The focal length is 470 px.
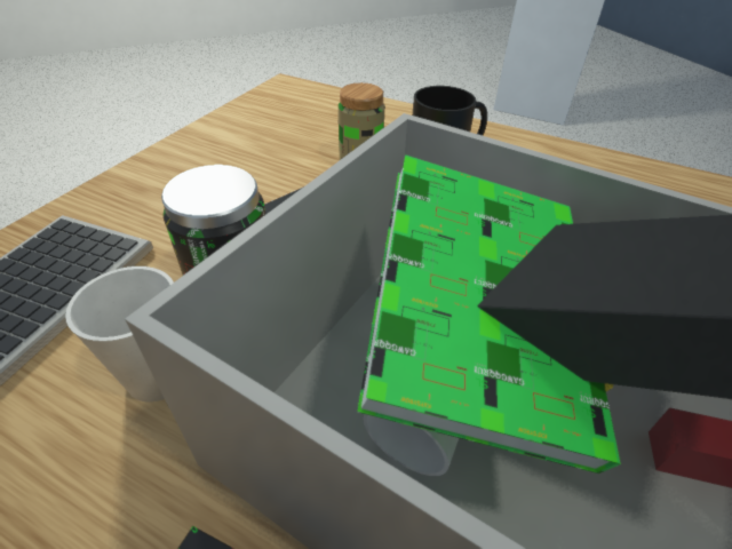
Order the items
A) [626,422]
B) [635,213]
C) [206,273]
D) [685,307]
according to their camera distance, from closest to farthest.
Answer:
[685,307], [206,273], [635,213], [626,422]

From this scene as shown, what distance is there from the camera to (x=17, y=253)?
1.668 feet

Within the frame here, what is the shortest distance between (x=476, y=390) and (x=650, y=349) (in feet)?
0.29

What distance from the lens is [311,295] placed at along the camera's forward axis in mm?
396

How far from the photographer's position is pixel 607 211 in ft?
1.22

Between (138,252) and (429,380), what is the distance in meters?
0.41

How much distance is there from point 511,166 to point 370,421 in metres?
0.24

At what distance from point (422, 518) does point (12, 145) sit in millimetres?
2452

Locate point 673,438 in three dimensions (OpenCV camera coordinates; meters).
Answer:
(0.227, 0.121, 0.347)

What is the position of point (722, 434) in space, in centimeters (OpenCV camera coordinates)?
(26.2, 11.7, 34.5)

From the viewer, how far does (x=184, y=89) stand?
2.45 m

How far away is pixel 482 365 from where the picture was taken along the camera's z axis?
25.4cm

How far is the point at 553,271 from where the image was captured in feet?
0.95

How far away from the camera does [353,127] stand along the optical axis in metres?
0.61

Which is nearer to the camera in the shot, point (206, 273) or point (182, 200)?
point (206, 273)

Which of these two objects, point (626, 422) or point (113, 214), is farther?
point (113, 214)

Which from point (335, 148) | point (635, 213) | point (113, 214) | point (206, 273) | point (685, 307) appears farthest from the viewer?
point (335, 148)

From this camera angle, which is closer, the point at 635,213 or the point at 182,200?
the point at 635,213

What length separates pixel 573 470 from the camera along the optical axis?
36.1cm

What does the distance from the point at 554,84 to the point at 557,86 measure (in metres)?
0.02

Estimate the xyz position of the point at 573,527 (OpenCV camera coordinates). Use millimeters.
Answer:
(147, 179, 331)

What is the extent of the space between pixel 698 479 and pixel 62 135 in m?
2.46

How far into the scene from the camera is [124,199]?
0.61 m
